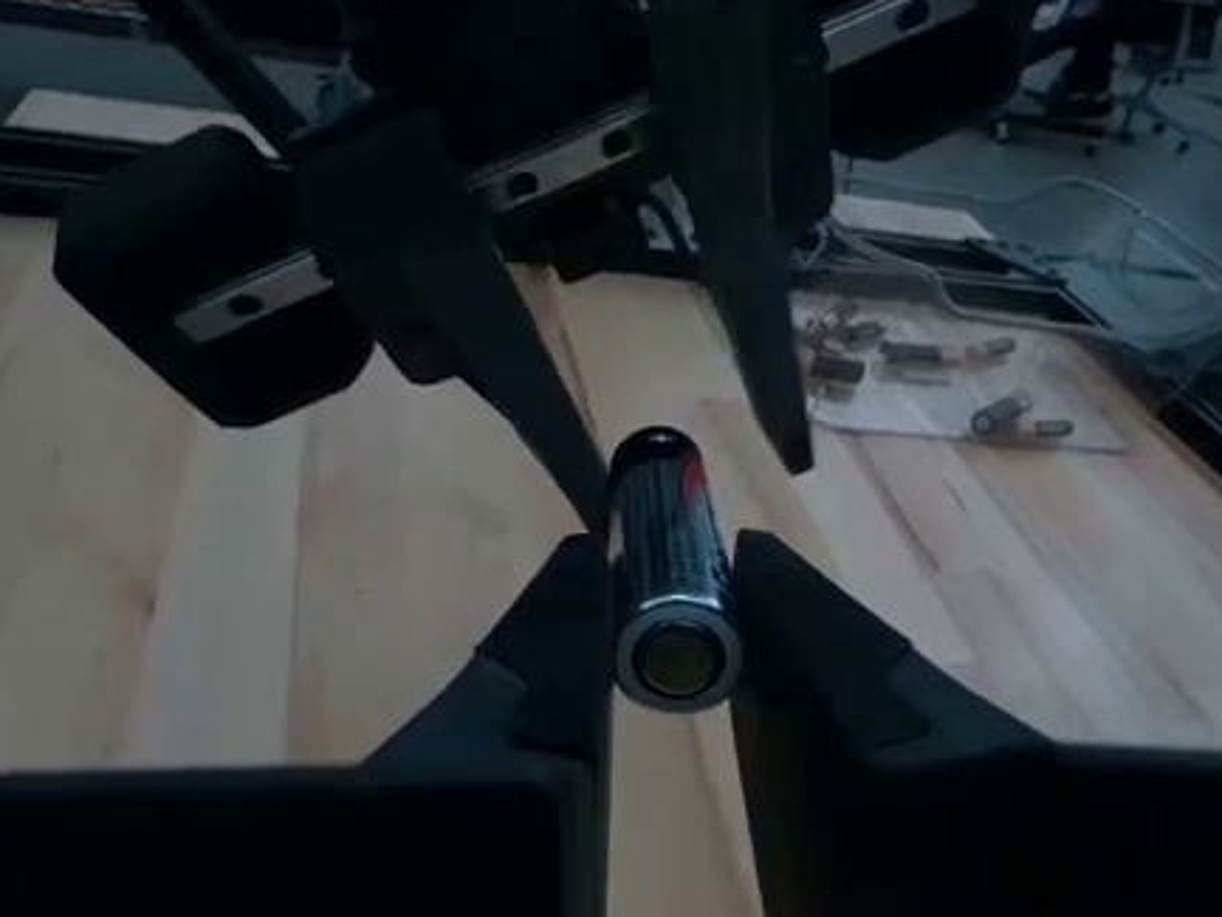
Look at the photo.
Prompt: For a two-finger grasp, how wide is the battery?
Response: About 1.2cm.

